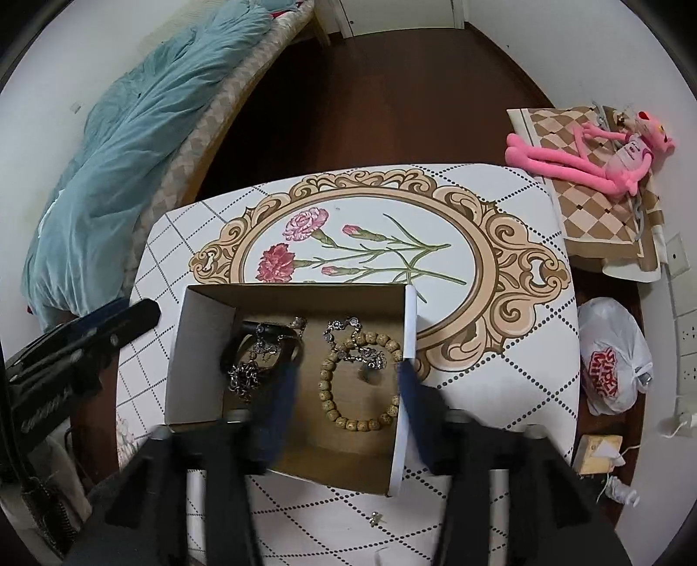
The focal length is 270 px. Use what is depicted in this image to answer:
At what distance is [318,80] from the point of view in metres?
1.173

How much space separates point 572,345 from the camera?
16.6cm

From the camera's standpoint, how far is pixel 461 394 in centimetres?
18.5

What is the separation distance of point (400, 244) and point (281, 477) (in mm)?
241

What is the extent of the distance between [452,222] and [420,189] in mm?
50

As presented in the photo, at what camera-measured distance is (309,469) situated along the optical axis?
0.475ft

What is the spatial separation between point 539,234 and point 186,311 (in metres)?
0.321

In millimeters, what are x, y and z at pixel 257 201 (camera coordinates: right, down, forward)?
(-110, -116, 303)

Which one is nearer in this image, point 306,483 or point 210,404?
point 306,483

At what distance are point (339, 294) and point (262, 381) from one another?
10.5 centimetres

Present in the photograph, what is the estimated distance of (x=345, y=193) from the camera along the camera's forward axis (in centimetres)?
26.9

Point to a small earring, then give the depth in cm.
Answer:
(374,517), 16.9 cm

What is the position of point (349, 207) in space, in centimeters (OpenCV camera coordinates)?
(0.2, -8.9, 26.2)

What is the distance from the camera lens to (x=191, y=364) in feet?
0.655

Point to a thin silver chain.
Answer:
(353, 343)

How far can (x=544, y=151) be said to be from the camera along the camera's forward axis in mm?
435

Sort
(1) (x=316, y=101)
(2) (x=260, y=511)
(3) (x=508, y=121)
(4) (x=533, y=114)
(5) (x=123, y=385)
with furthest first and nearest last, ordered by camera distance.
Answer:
1. (1) (x=316, y=101)
2. (3) (x=508, y=121)
3. (4) (x=533, y=114)
4. (5) (x=123, y=385)
5. (2) (x=260, y=511)

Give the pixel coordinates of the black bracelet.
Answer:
(261,348)

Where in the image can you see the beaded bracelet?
[361, 383]

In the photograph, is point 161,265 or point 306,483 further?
point 161,265

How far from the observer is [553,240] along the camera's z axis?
0.194 m
